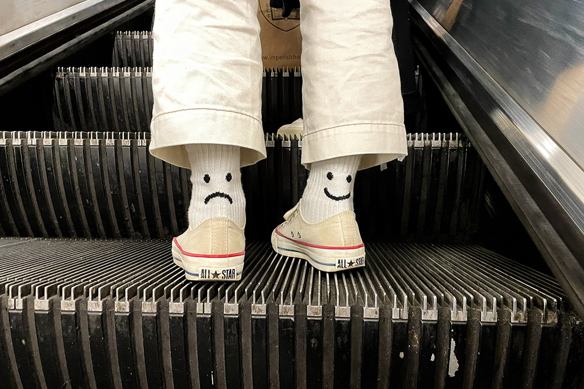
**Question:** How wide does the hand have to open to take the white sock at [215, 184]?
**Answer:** Probably around 7.0 centimeters.

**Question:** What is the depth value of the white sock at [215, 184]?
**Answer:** That's 67.1 centimeters.

